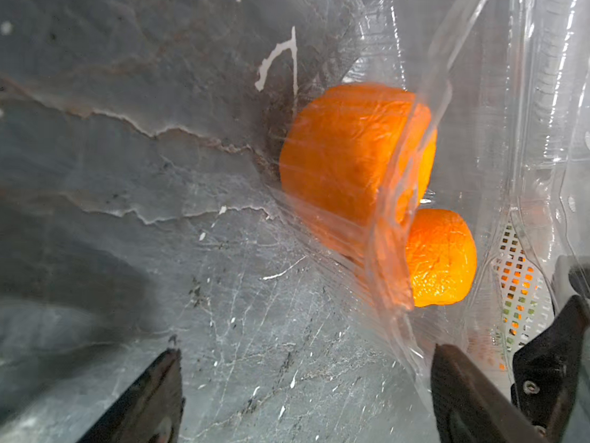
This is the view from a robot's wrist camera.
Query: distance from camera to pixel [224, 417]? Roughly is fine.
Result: It's about 15 centimetres away.
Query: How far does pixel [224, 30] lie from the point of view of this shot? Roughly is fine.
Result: Pixel [224, 30] sits about 10 centimetres away.
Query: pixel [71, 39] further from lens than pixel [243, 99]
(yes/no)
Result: no
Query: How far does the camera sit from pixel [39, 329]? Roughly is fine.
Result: Depth: 9 centimetres.
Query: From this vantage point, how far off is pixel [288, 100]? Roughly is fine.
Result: It's roughly 12 centimetres from the lens.
